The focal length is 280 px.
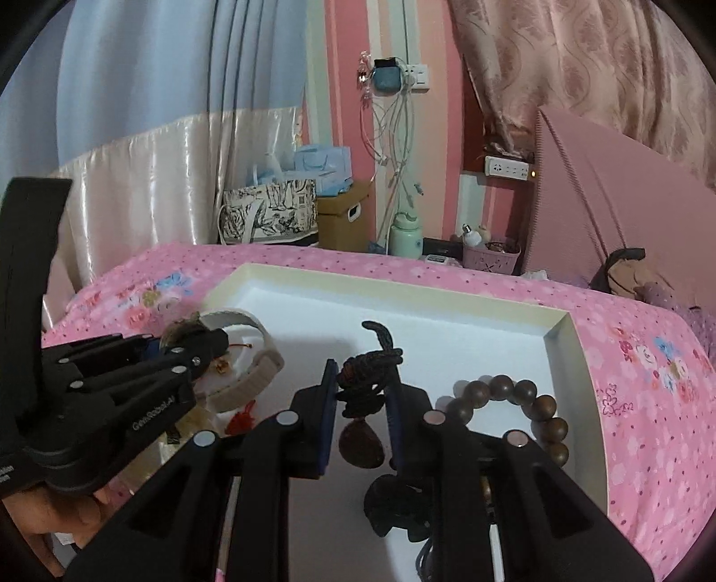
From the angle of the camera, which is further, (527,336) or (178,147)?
(178,147)

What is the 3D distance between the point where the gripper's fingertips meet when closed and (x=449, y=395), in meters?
0.091

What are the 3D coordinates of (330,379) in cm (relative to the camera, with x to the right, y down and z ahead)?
(-1.1, 3.3, 10.3)

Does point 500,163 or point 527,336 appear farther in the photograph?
point 500,163

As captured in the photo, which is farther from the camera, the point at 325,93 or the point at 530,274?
the point at 325,93

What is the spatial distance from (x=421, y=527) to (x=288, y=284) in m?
0.244

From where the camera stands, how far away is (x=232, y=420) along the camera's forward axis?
0.160 metres

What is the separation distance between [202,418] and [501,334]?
248mm

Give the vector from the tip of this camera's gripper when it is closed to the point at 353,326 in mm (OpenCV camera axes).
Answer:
(-6, -8, 116)

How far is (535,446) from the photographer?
55 millimetres

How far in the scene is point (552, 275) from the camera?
723mm

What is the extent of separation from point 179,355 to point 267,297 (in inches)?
6.80

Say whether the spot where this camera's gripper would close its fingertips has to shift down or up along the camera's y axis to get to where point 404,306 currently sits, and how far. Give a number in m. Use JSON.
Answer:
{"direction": "up", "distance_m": 0.025}

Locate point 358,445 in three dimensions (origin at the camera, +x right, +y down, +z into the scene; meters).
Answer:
(0.000, 0.062, 0.101)

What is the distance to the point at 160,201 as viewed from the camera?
0.444 m

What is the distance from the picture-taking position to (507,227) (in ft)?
2.798

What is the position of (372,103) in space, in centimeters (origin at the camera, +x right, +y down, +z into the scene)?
(4.4, -63.0, 75.3)

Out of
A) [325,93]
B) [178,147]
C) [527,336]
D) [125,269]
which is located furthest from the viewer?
[325,93]

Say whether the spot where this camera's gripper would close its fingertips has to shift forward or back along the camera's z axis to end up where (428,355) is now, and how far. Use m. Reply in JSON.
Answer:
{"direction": "forward", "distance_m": 0.086}

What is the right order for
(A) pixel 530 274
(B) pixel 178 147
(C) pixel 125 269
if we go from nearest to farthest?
1. (C) pixel 125 269
2. (B) pixel 178 147
3. (A) pixel 530 274

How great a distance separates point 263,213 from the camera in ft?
2.004

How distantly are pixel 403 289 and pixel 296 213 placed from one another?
1.504 ft

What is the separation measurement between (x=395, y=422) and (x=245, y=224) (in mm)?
600

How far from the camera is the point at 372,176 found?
906 mm

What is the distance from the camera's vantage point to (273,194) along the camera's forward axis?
592mm

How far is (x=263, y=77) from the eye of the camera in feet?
2.019

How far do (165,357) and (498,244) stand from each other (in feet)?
3.176
